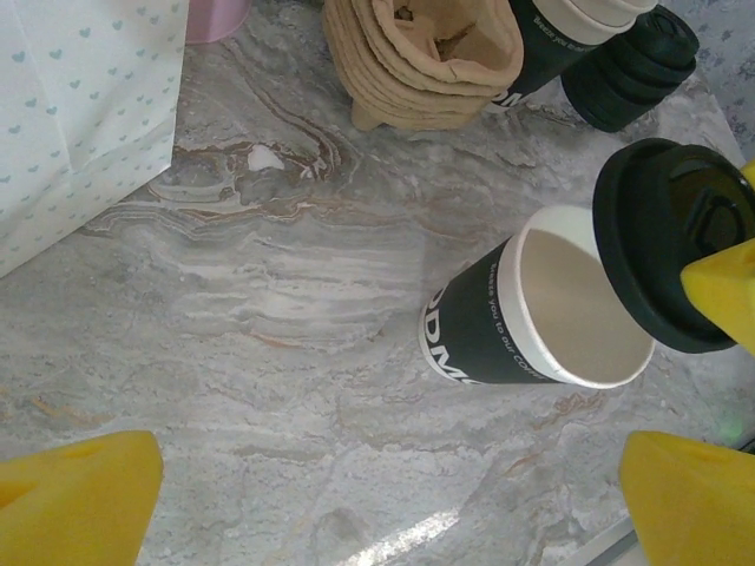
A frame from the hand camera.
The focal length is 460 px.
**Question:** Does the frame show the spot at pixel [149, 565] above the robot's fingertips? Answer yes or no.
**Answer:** No.

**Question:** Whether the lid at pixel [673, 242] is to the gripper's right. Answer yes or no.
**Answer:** Yes.

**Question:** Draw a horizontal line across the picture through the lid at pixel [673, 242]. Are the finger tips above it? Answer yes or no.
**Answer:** No.

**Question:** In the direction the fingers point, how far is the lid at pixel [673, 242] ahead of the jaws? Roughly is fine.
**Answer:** Around 8 cm forward.

